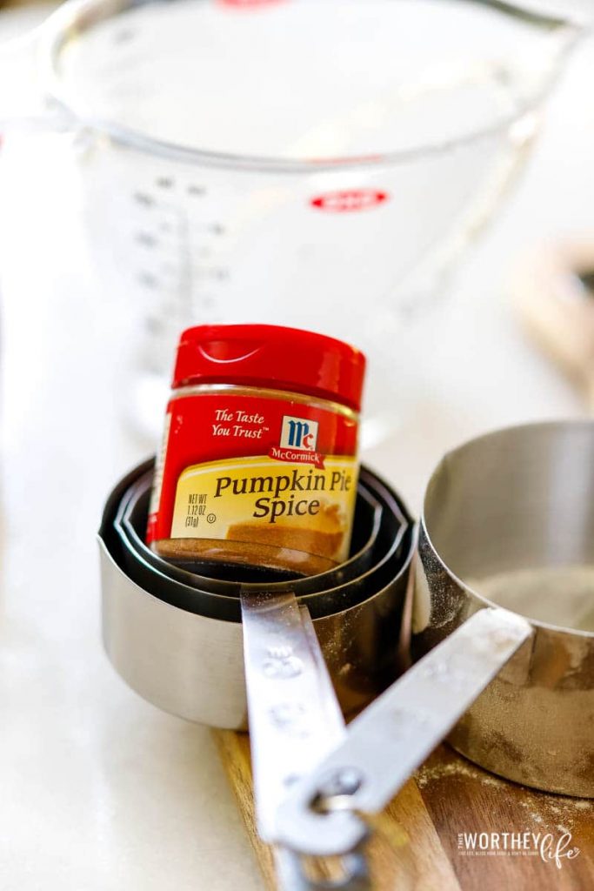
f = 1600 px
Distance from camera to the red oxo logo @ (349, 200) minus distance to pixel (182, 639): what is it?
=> 9.8 cm
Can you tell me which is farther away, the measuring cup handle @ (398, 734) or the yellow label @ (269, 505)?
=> the yellow label
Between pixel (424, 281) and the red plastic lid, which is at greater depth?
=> pixel (424, 281)
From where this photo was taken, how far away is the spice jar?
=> 41.7 cm
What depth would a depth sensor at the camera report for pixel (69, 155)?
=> 52.0 cm
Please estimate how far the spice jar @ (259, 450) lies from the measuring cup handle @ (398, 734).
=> 9.3 cm
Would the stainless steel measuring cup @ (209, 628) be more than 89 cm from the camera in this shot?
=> no
